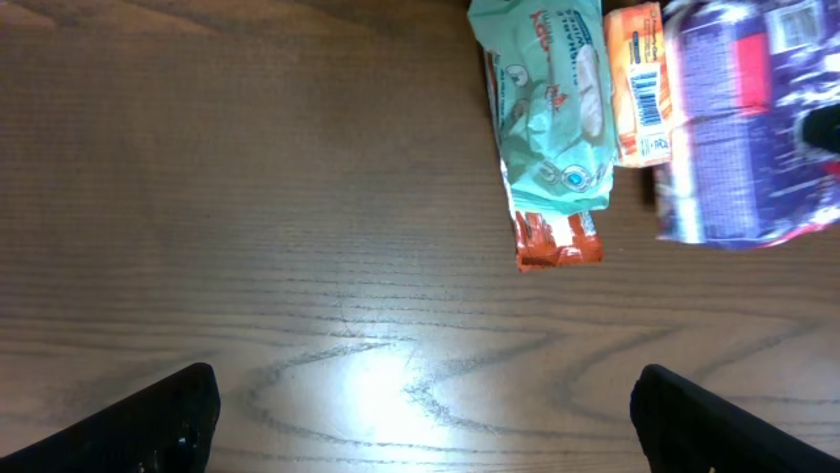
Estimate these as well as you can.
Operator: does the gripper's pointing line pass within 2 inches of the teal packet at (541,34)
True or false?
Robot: False
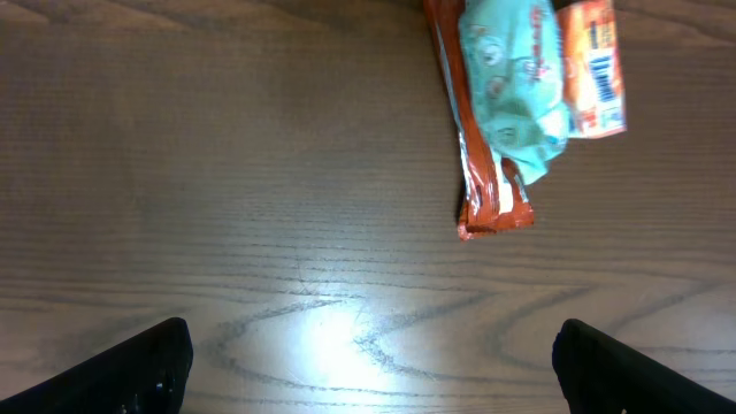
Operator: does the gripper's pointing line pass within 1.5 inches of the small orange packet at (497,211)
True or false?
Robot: False
